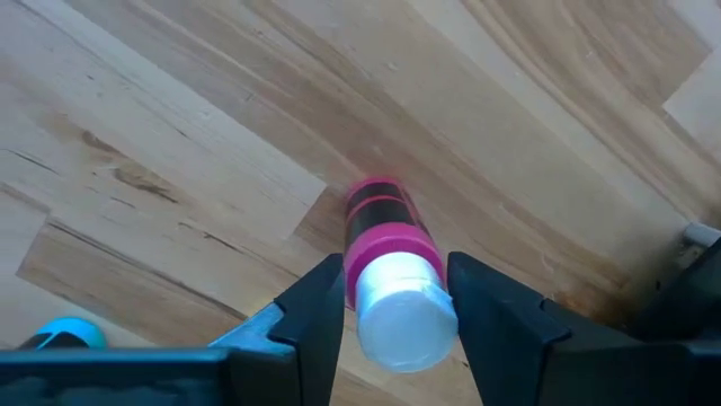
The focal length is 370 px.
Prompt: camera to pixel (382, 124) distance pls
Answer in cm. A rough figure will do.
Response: 18 cm

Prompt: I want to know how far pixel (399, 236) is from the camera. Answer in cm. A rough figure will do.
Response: 11 cm

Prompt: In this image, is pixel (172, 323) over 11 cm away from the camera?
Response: yes

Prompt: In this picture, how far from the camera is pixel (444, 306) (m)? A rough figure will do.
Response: 0.09 m

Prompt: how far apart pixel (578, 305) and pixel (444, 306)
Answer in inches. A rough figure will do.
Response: 7 in

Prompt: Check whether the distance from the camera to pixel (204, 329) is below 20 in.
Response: yes

